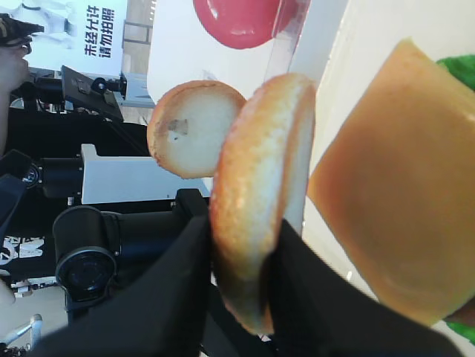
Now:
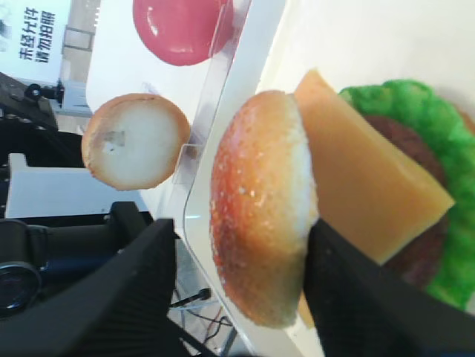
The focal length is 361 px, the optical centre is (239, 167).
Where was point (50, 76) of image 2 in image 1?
[113, 70]
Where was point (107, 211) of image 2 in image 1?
[173, 197]
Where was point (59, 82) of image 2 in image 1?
[122, 75]
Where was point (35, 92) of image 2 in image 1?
[101, 86]
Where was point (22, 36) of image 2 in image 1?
[86, 33]
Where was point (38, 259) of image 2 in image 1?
[112, 245]
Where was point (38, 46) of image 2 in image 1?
[101, 42]
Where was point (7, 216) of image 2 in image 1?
[82, 203]
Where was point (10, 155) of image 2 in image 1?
[82, 145]
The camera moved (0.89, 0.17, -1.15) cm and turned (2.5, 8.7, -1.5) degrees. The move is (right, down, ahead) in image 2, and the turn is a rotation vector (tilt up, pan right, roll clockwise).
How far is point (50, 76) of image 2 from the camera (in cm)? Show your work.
Same point in image 1: (113, 70)
Lens distortion: small
Without the rotation = (113, 70) rotated by (-2.5, -8.7, 1.5) degrees = (52, 77)
Parallax in x = 52 - 50 = 2 px, too small to triangulate
Estimated depth ≈ 237.9 cm
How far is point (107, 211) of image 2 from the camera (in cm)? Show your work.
Same point in image 1: (173, 197)
Lens distortion: small
Without the rotation = (173, 197) rotated by (-2.5, -8.7, 1.5) degrees = (113, 212)
Parallax in x = 113 - 107 = 6 px, too small to triangulate
Estimated depth ≈ 101.5 cm
